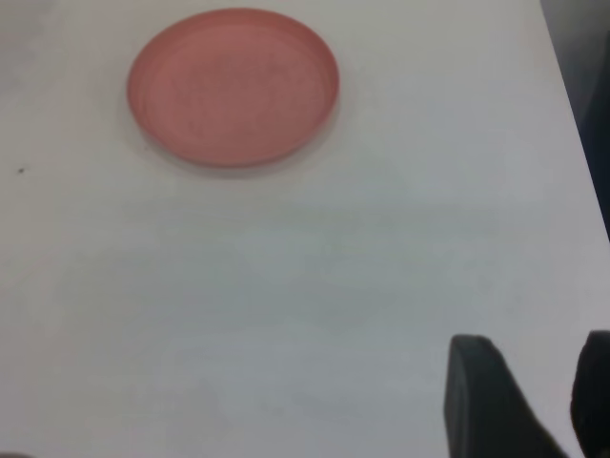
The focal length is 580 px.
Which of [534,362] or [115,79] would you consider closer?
[534,362]

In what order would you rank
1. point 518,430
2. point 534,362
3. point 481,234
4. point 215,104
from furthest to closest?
point 215,104 > point 481,234 > point 534,362 > point 518,430

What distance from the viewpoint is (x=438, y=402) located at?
0.42 m

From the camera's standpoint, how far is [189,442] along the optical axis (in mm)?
411

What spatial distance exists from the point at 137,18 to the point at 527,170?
0.43 meters

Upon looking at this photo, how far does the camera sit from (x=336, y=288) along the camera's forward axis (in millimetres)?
469

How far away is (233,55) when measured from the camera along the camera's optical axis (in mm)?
598

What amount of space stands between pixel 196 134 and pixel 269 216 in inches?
4.50

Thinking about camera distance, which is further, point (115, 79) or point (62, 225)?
point (115, 79)

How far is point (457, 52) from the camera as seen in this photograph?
23.72 inches

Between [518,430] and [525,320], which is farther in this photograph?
[525,320]

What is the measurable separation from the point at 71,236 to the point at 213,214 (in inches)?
4.71

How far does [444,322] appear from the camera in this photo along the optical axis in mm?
454

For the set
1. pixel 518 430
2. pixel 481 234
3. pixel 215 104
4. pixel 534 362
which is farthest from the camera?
pixel 215 104

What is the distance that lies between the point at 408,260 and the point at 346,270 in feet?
0.17

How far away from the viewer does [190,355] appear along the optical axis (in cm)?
44.3

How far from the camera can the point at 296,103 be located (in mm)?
566

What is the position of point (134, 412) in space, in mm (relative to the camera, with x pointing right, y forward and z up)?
(-119, 422, -129)

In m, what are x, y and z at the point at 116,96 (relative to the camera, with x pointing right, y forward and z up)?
(-0.180, 0.575, 0.135)

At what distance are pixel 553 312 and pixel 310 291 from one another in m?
0.19

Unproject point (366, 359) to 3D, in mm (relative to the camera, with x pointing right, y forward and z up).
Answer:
(50, 440, -95)

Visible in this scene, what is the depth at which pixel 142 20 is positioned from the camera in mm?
630

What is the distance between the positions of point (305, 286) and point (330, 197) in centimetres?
8.9
